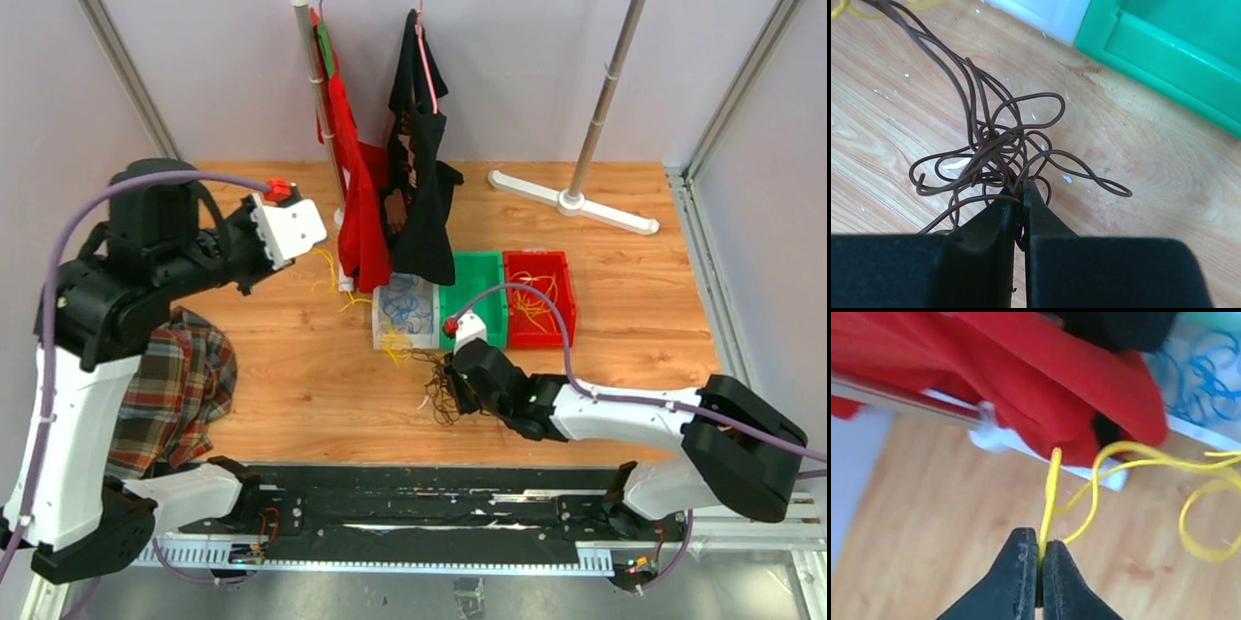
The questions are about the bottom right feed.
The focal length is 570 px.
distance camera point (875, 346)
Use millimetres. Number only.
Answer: 406
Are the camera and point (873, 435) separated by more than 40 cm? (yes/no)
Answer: yes
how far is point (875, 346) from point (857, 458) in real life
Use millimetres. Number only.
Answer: 404
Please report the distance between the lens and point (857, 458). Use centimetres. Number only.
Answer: 78.2
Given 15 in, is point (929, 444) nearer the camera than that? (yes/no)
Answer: no
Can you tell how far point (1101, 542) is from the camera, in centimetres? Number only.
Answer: 59.2
